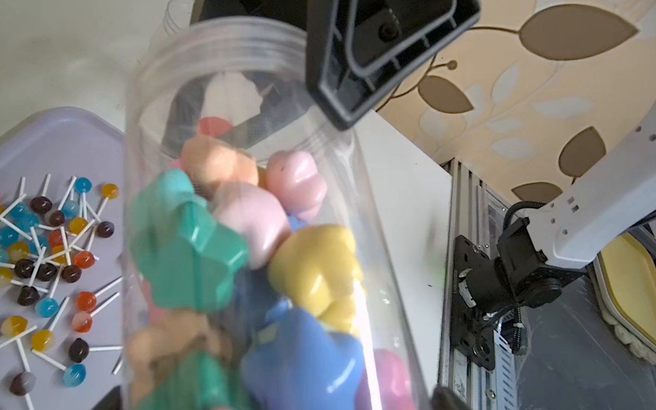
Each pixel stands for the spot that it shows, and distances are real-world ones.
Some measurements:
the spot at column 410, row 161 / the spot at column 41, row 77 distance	57 cm
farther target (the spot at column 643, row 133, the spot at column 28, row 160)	the spot at column 643, row 133
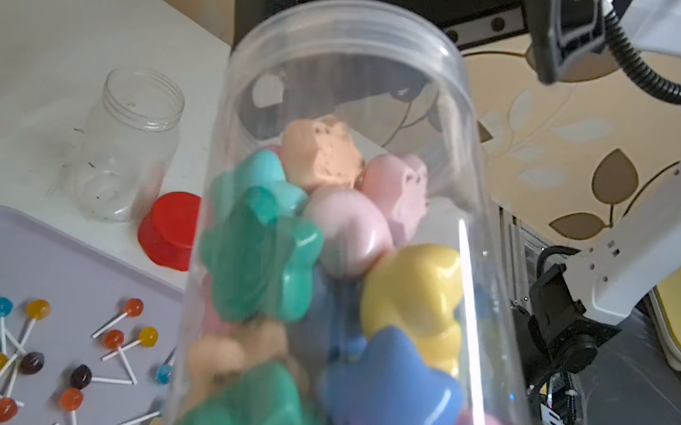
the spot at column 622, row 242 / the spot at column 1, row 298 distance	54 cm
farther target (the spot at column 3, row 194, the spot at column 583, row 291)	the spot at column 583, row 291
